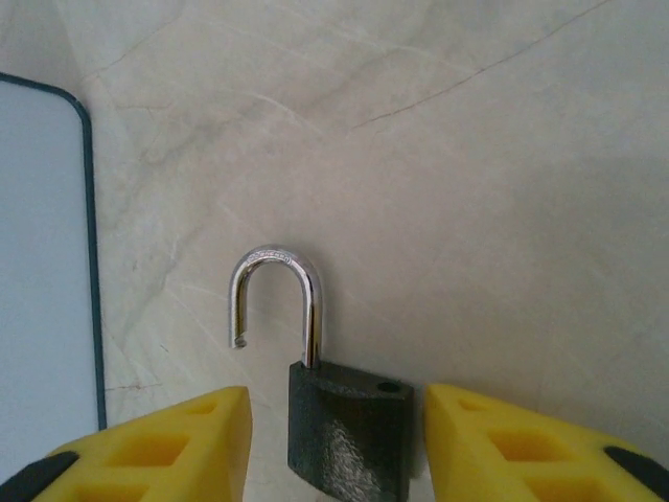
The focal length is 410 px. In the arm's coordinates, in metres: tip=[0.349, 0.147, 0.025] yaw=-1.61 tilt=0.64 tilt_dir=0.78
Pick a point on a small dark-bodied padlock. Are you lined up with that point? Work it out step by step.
Small dark-bodied padlock: at (349, 415)
Spot straight below the gripper: (336, 407)
Offset right in the picture ~ 0.004 m
Offset up in the picture ~ -0.001 m
Picture right, in the arm's axes = (cos(yaw), sin(yaw)) = (cos(-1.61), sin(-1.61)) = (-0.039, -0.999)
Picture up, in the arm's axes = (-sin(yaw), cos(yaw)) = (0.999, -0.039)
Move = offset right * picture right + offset up * picture up = 0.004 * (-0.039, -0.999) + (-0.001) * (0.999, -0.039) = (-0.001, -0.004) m
New position = tip + move = (0.349, 0.147) + (-0.001, -0.004) = (0.348, 0.143) m
Distance to move = sqrt((-0.001)**2 + (-0.004)**2) = 0.004 m
Lined up (within 0.02 m)? 0.004 < 0.02, so yes
